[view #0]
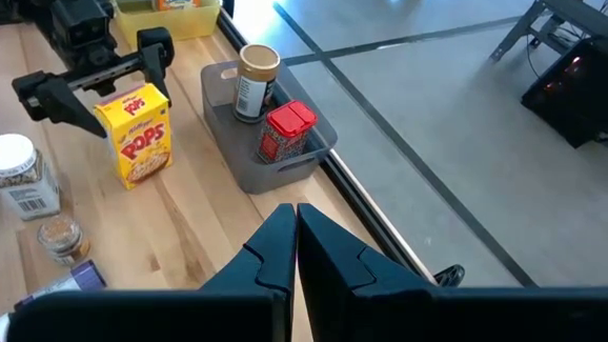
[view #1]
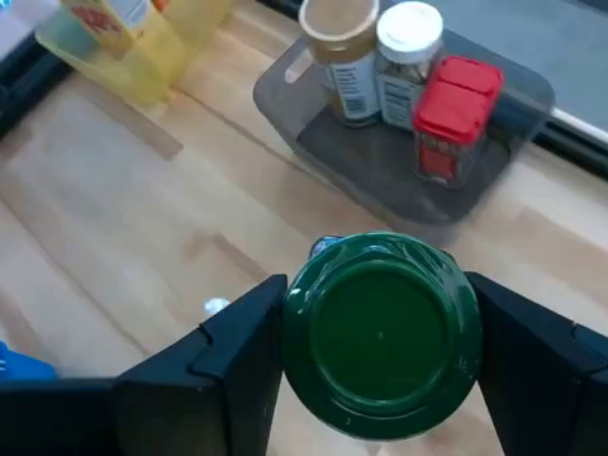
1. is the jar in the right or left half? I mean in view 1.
right
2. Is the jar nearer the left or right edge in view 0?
left
